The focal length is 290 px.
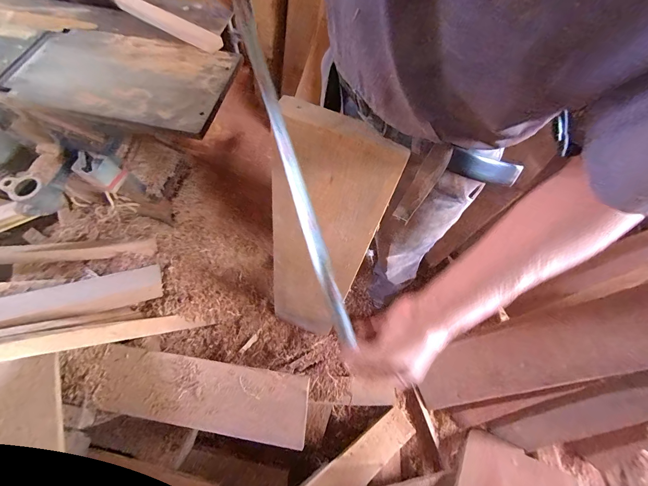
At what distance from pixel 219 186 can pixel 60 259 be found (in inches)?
25.35

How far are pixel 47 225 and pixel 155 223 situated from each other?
0.531 metres

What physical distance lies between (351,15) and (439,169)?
221 millimetres

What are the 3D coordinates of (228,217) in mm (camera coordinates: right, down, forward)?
(-402, -109, 1245)

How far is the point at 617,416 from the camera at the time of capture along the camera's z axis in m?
0.809

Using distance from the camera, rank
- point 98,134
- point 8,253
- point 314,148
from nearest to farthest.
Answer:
point 314,148 → point 98,134 → point 8,253

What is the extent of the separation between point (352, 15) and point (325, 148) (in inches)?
7.18

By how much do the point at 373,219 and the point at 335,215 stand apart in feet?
0.249

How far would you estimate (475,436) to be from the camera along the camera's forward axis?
99.7 cm

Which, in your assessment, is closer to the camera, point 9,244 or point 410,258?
point 410,258

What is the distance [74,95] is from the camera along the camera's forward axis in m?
0.658

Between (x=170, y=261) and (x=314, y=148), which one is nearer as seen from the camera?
(x=314, y=148)

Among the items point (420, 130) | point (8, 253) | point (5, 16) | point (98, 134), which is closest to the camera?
point (420, 130)

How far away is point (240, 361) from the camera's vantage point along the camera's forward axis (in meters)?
1.064

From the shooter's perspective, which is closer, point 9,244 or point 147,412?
point 147,412

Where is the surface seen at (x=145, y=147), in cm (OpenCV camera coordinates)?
(-57.7, -30.8, 95.4)

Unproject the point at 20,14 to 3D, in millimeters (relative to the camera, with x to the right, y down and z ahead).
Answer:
(-803, -603, 778)

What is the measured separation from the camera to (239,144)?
1253mm

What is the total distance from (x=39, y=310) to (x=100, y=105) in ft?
2.177

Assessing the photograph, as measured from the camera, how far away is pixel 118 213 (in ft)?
3.496

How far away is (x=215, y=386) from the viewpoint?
84.4 cm

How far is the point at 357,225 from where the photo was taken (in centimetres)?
57.0

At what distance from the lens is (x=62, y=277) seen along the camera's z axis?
1.042m
